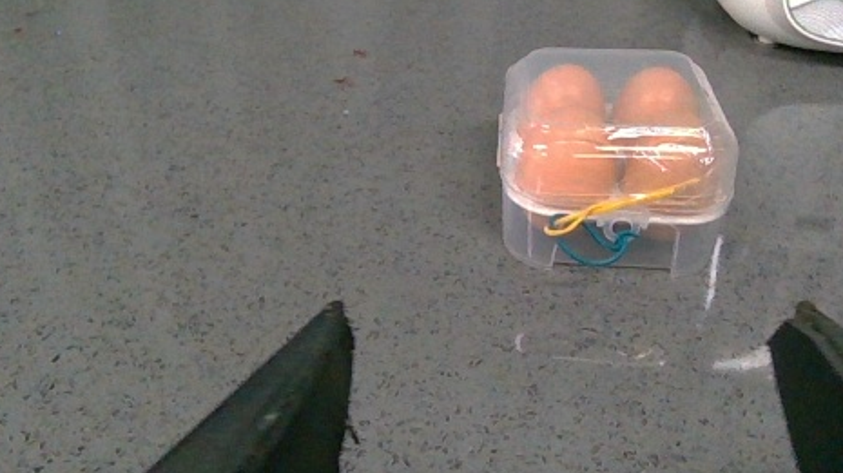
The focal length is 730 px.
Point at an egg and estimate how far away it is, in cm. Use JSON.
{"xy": [562, 87], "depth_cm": 34.3}
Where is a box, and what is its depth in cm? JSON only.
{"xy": [619, 147], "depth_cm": 30.0}
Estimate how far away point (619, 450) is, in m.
0.243
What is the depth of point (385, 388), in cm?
26.0
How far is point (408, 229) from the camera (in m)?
0.338
